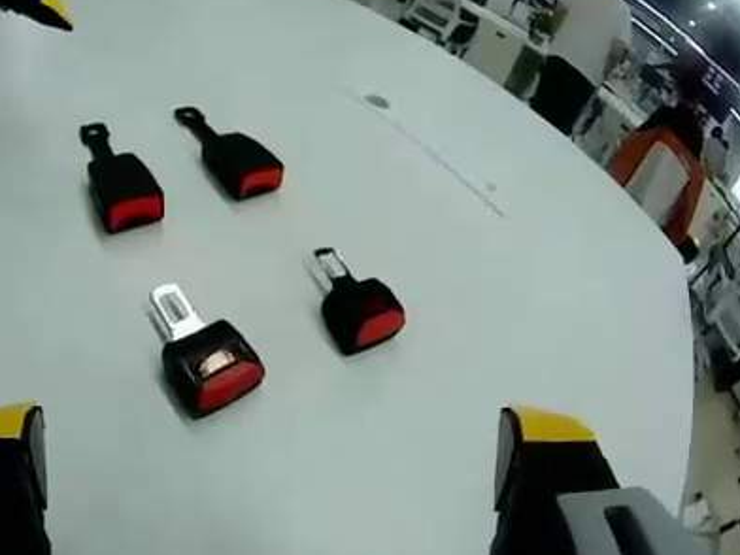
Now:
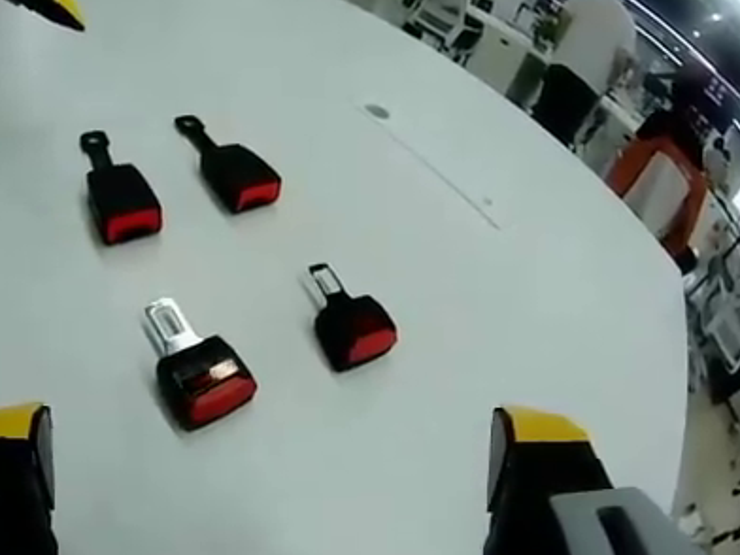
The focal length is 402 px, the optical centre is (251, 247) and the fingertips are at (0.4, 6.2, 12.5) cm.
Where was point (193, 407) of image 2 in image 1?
[200, 394]
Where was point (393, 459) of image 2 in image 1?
[403, 446]
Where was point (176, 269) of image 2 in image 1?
[180, 255]
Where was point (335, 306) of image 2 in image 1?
[341, 290]
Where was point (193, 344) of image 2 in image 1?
[199, 329]
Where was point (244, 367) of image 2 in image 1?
[251, 351]
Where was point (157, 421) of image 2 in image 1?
[163, 409]
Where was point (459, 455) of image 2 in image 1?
[470, 442]
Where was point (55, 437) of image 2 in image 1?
[47, 437]
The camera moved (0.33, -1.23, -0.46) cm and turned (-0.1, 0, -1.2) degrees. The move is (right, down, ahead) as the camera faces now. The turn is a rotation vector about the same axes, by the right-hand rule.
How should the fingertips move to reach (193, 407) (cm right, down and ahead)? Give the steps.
In image 1: (200, 394)
Lens distortion: too large to triangulate
Estimated depth ≈ 22.4 cm
Right of the camera ≈ -3.4 cm
Down from the camera ≈ 9.5 cm
From the fingertips = (right, down, depth) - fingertips = (-3.4, 9.5, 22.4) - (0.4, 6.2, 12.5) = (-3.8, 3.3, 9.9) cm
If I closed now, would that point be between the fingertips? no
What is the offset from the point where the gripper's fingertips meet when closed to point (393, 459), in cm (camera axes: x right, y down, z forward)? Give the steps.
In image 1: (403, 446)
Lens distortion: too large to triangulate
Estimated depth ≈ 24.5 cm
Right of the camera ≈ 10.2 cm
Down from the camera ≈ 15.1 cm
From the fingertips = (right, down, depth) - fingertips = (10.2, 15.1, 24.5) - (0.4, 6.2, 12.5) = (9.8, 8.9, 12.0) cm
If I closed now, would that point be between the fingertips? no
